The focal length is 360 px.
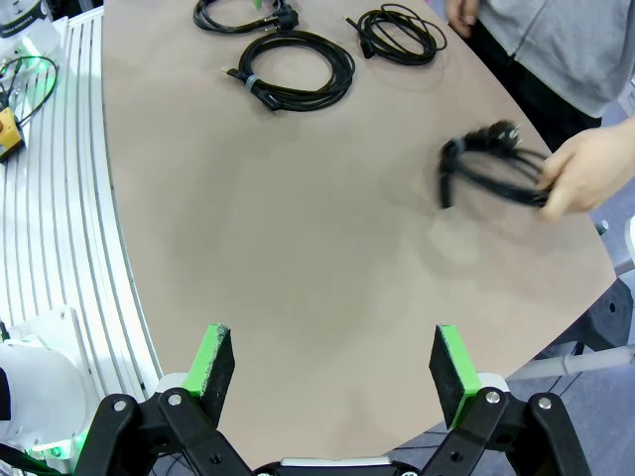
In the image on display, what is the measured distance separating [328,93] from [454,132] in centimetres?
17.8

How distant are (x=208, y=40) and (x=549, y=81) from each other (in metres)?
0.571

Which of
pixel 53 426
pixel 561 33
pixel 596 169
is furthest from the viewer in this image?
pixel 561 33

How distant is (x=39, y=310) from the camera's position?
434 millimetres

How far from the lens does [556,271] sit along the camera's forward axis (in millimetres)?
398

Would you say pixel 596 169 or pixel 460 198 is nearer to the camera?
pixel 596 169

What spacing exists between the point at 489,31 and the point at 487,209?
38.0 centimetres

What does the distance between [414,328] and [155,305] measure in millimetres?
260

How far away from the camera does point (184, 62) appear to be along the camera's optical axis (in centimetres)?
44.3

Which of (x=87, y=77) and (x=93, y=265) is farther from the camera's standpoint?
(x=87, y=77)

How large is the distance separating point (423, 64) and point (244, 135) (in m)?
0.304

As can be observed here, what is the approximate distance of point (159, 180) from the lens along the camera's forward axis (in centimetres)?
37.4

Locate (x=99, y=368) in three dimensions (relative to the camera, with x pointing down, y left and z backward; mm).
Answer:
(173, 310, -423)

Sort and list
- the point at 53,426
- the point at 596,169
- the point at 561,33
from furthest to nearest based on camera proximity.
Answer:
the point at 561,33, the point at 53,426, the point at 596,169

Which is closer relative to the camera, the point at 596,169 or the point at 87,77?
the point at 596,169

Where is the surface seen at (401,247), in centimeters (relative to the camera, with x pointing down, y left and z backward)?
(0.2, -8.8, -38.0)

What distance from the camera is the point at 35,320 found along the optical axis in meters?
0.418

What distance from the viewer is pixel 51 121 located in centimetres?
55.6

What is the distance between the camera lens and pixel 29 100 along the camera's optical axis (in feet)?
1.866

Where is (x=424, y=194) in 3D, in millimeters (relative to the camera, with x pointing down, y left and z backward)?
(-60, -123, -408)

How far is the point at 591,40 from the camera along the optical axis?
0.369 m

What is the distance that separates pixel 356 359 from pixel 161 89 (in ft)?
1.360

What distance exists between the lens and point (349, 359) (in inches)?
13.11
